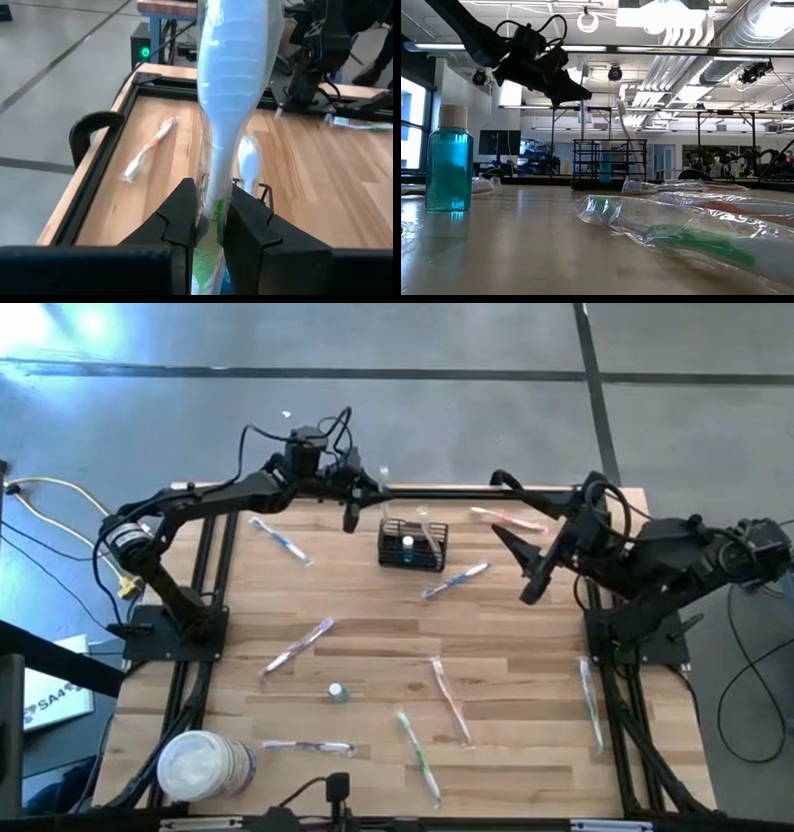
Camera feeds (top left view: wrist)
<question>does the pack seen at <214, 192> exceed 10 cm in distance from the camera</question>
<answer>No.</answer>
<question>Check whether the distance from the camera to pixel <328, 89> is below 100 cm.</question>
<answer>Yes.</answer>
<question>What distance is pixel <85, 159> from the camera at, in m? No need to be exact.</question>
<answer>Roughly 0.41 m.</answer>
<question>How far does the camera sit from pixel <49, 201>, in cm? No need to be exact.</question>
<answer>Roughly 129 cm.</answer>
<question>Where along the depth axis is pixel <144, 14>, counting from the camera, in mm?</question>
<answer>Roughly 1396 mm.</answer>
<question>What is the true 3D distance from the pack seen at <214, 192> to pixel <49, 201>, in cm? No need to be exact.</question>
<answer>Roughly 144 cm.</answer>
